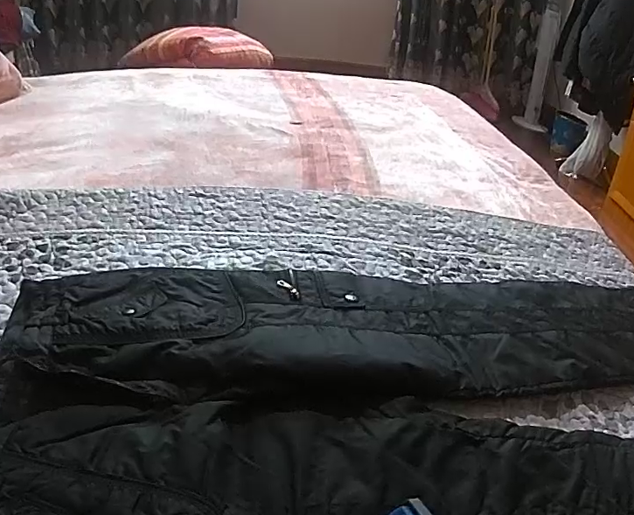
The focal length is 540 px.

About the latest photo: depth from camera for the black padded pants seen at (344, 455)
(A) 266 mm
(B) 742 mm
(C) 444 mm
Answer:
C
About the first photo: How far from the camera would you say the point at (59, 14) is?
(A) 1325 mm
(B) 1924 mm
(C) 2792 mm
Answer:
C
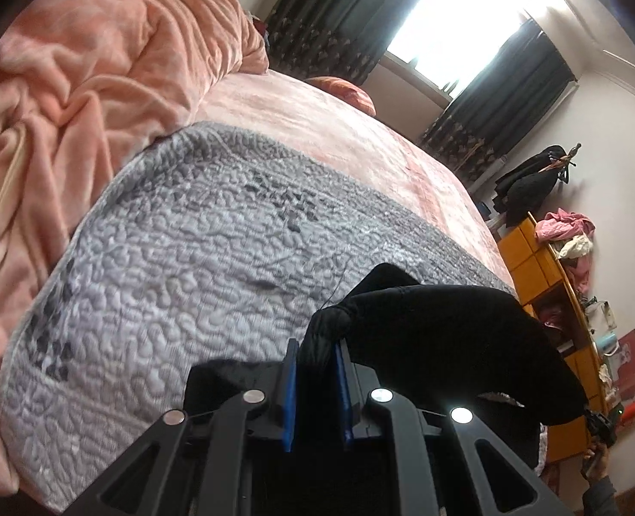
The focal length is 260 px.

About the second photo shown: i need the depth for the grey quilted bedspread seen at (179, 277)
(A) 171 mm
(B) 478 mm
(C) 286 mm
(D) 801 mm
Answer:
C
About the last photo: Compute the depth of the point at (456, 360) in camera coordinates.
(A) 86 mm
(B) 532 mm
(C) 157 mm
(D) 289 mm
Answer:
C
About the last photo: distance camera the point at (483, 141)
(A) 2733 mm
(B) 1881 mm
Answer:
A
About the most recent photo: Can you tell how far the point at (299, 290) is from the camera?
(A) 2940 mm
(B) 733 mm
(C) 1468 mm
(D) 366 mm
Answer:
D
